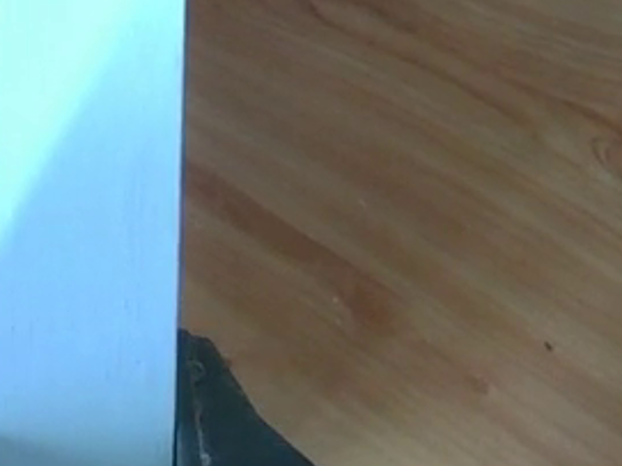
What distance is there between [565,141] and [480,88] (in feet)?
0.12

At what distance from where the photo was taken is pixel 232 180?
42.5 cm

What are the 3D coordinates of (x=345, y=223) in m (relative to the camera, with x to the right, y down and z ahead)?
(0.012, -0.004, 0.408)

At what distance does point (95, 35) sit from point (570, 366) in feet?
1.01

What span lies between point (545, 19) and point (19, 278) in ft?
1.03

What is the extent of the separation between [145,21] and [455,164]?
0.978 ft

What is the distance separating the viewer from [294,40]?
41.5cm

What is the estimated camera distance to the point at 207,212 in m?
0.43

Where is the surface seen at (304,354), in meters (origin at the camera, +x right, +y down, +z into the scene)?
(-0.005, 0.050, 0.415)

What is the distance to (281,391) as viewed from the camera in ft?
1.37

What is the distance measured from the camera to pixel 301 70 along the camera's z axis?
41.4 centimetres

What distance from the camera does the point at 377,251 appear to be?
0.40m

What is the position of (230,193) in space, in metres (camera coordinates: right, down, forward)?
(-0.036, -0.017, 0.426)

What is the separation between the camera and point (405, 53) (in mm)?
399

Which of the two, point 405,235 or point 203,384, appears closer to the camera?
point 203,384

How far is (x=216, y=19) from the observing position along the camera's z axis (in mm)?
427

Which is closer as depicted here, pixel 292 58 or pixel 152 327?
pixel 152 327

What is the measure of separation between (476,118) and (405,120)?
0.03 metres

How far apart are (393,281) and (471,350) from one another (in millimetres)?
39

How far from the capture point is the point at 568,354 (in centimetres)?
38.0
